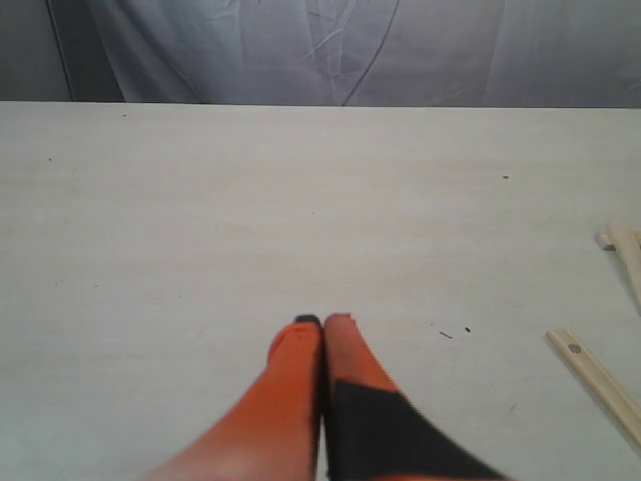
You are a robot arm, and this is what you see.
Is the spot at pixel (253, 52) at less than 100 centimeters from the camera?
Yep.
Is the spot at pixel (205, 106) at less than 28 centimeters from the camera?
Nope.
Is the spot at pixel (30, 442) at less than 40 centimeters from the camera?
Yep.
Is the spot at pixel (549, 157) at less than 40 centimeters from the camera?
Nope.
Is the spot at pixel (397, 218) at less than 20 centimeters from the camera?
Nope.
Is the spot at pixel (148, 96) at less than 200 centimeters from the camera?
Yep.
